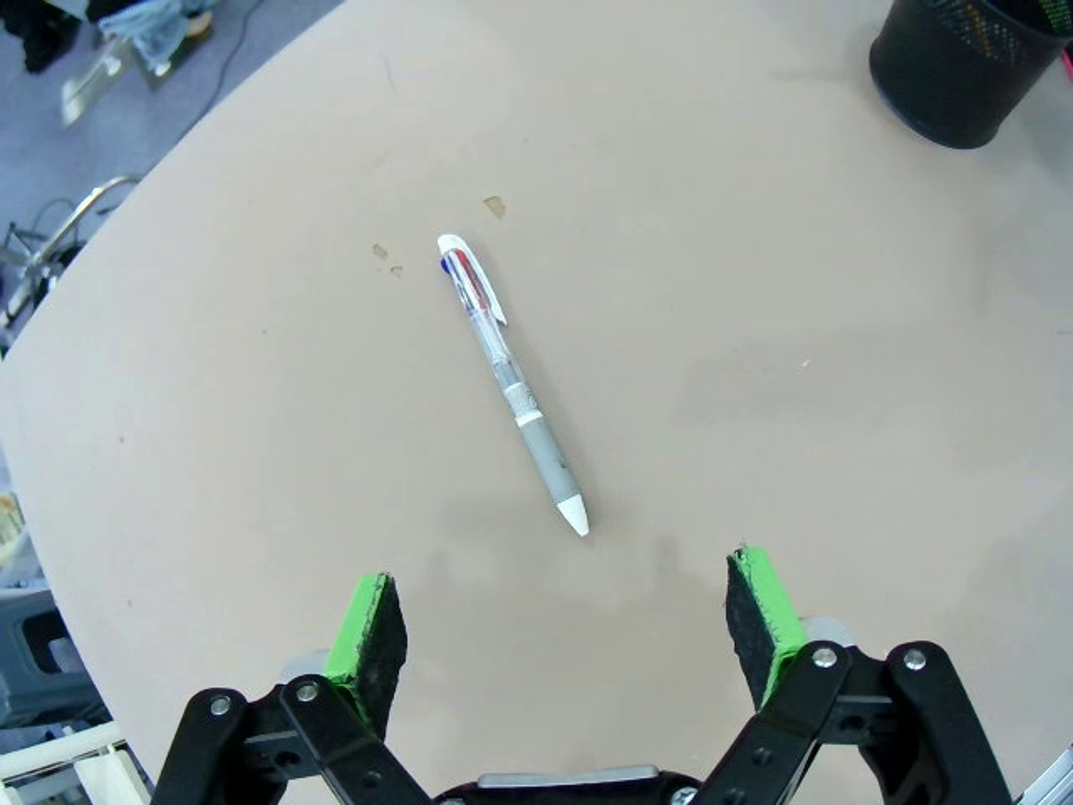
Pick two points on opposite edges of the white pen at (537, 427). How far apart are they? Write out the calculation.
Actual size ≈ 14.2 cm
Edges: (447, 234), (587, 534)
Size in the image = sqrt((587 - 447)^2 + (534 - 234)^2) = 331 px
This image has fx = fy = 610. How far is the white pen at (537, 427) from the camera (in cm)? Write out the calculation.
Distance from the camera = focal length * actual size / size in the image = 610 * 14.2 / 331 = 26.2 cm
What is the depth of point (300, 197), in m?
0.285
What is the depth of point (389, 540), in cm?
25.8
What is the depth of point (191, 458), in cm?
28.1
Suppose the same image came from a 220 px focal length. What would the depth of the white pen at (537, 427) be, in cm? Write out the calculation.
Distance from the camera = focal length * actual size / size in the image = 220 * 14.2 / 331 = 9.4 cm
